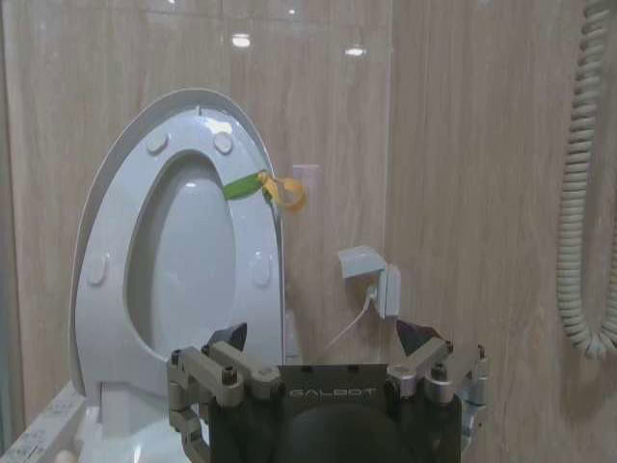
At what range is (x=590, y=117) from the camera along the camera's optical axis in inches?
11.39

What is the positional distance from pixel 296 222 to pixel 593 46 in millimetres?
710

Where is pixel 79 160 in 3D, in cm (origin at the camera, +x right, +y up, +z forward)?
(-65.1, 15.6, 85.6)

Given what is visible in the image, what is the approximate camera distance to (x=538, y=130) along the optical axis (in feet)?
1.221

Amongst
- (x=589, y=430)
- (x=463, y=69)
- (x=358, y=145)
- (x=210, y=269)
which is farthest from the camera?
(x=358, y=145)

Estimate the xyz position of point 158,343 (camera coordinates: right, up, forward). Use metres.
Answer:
(-0.303, -0.161, 0.606)

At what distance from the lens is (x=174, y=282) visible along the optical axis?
62.6 centimetres

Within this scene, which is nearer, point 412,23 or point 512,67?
point 512,67

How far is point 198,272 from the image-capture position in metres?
0.631

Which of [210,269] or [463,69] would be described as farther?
[210,269]

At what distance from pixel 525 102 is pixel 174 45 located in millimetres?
854

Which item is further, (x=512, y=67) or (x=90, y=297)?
(x=90, y=297)

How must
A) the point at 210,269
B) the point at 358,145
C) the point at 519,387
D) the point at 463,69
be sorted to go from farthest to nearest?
1. the point at 358,145
2. the point at 210,269
3. the point at 463,69
4. the point at 519,387

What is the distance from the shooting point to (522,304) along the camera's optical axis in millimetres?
390

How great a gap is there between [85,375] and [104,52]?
0.659 m

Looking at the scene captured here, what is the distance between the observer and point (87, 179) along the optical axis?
856 mm

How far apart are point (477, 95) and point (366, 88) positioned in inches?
18.36

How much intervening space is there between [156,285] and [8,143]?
625 millimetres

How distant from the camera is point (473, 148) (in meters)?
0.501

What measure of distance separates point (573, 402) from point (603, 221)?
0.477 ft

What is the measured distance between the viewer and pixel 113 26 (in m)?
0.847

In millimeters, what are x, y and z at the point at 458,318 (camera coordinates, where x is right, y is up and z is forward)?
(254, -109, 535)

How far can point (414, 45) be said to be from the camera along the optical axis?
0.751 meters
